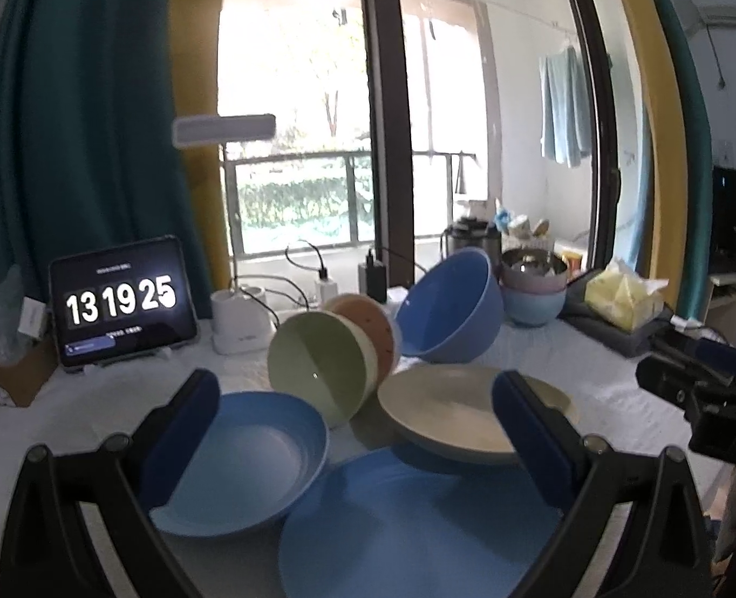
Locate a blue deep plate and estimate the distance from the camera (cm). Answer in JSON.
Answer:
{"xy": [242, 467], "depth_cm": 24.7}

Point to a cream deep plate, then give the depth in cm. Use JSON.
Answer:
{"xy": [452, 423], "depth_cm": 30.5}

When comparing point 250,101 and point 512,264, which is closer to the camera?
point 512,264

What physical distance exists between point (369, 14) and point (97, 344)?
0.804 metres

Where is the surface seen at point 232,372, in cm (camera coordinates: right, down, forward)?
(-17.6, 9.8, 40.2)

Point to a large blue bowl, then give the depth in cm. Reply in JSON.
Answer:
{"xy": [450, 310], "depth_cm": 45.7}

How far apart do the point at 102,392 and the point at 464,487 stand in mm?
434

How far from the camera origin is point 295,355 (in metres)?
0.352

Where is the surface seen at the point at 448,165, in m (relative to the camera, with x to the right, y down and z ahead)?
(0.580, -0.933, 2.169)

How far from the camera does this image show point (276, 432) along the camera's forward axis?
292 mm

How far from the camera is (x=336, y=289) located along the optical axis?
503 millimetres

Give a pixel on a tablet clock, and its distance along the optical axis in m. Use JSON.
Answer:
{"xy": [121, 305], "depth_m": 0.399}

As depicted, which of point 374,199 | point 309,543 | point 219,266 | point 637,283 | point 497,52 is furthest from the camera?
point 497,52

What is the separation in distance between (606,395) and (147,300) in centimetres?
63.5

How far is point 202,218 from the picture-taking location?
46.6 cm

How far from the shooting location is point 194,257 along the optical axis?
47.9cm

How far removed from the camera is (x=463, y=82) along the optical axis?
1.874 m

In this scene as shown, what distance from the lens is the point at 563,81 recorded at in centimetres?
129.2

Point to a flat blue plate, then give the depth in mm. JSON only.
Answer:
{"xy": [409, 537], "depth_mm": 190}

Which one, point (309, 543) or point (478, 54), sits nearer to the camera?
point (309, 543)

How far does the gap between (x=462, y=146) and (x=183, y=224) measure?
6.959 ft

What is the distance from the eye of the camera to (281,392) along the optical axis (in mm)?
313
